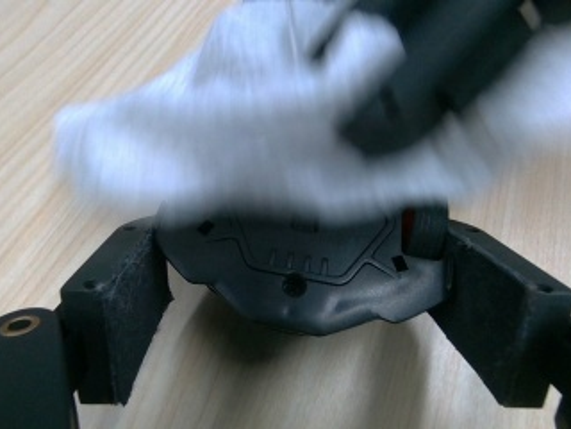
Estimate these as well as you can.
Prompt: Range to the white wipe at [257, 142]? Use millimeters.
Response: 75 millimetres.

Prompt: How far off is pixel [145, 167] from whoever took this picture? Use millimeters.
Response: 79 millimetres.

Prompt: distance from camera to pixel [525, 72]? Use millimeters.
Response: 65 millimetres.

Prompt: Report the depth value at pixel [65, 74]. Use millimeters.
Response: 166 millimetres.

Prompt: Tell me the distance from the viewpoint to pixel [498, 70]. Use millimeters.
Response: 65 millimetres.

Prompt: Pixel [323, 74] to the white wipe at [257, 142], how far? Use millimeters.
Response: 18 millimetres.

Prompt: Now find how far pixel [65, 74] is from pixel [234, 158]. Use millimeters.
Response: 136 millimetres.

